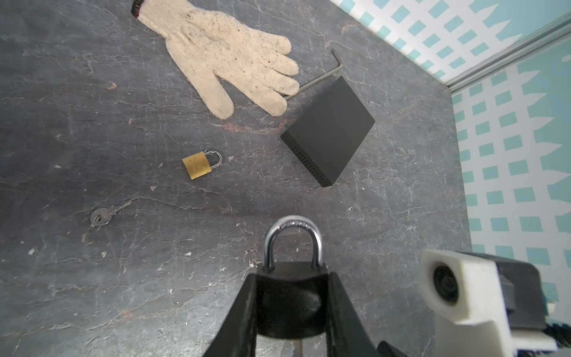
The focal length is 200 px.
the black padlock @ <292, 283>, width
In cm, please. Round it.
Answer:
3 centimetres
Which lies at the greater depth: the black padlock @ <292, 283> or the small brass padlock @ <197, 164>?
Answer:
the small brass padlock
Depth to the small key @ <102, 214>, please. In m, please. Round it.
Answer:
0.19 metres
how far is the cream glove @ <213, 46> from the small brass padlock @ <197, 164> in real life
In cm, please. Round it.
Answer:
15 centimetres
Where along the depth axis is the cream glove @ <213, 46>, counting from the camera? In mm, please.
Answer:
267 millimetres
